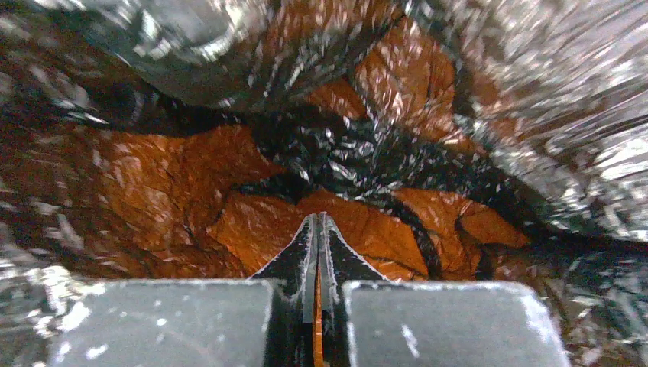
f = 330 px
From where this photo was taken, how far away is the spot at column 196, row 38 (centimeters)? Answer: 7.9 cm or so.
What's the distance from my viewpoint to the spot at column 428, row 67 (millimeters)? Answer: Estimated at 174 mm.
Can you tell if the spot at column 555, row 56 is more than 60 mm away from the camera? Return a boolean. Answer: True
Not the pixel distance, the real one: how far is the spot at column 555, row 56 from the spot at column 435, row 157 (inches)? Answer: The distance is about 5.3 in.
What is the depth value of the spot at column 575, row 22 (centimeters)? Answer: Depth: 8.1 cm.
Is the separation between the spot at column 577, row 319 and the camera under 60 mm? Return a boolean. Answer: False
